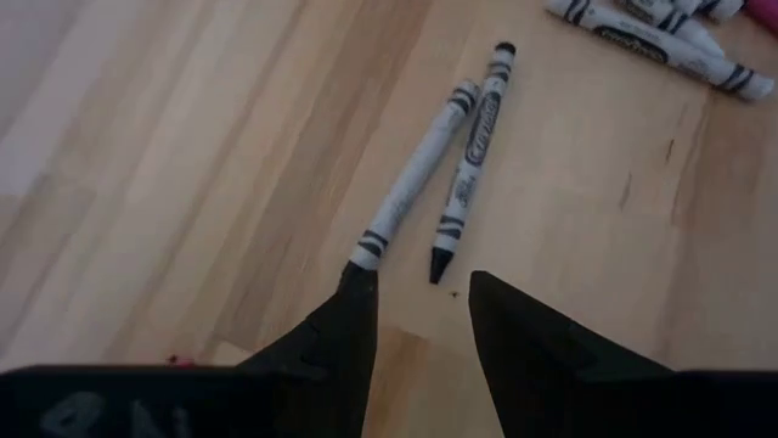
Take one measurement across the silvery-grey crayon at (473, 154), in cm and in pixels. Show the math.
Physical span ≈ 9.2 cm
Endpoints: (433, 283), (509, 43)
Apparent span = √((509 − 433)² + (283 − 43)²) = 252 px
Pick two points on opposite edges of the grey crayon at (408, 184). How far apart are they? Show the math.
Physical span ≈ 7.8 cm
Endpoints: (359, 269), (470, 82)
Apparent span = √((470 − 359)² + (269 − 82)²) = 217 px
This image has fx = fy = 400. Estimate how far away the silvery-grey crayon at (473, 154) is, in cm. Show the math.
Depth = focal length × physical span / apparent span = 400 × 9.2 / 252 = 14.6 cm
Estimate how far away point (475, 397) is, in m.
0.12
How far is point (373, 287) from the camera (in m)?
0.10
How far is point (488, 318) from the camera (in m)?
0.09
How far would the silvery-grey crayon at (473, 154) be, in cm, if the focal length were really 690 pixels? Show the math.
Depth = focal length × physical span / apparent span = 690 × 9.2 / 252 = 25.2 cm
